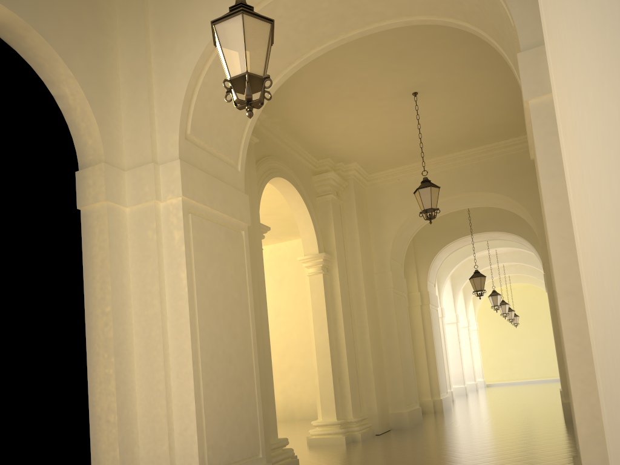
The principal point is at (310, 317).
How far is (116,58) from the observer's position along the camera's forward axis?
6.27 m

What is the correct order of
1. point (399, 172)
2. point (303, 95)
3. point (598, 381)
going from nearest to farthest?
point (598, 381)
point (303, 95)
point (399, 172)

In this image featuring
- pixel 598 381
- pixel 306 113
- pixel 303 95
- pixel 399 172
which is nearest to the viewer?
pixel 598 381

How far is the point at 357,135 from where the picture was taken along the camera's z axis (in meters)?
11.6

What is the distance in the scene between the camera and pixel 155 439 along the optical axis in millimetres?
5692

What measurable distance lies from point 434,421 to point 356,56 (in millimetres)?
9617

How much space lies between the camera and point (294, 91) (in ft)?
31.3

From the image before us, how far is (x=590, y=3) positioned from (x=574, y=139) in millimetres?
452

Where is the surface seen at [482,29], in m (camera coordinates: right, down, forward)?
(1.89, -3.15, 5.81)

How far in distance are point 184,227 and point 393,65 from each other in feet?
17.6

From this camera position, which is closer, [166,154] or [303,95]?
[166,154]

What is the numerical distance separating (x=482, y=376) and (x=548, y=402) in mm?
16067

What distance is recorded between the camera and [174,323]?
581 cm

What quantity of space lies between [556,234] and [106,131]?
189 inches

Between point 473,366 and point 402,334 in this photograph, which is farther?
point 473,366

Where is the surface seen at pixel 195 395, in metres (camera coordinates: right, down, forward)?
(-1.22, 0.84, 5.65)

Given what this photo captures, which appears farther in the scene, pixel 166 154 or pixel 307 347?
pixel 307 347

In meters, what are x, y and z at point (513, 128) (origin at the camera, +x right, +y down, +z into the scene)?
(4.55, -4.23, 11.87)

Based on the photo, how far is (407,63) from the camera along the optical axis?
9014 mm

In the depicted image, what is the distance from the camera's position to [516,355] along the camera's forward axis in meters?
37.1

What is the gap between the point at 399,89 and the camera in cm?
980

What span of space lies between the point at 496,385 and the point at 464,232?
18.1 m

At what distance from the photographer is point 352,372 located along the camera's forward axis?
12285 millimetres
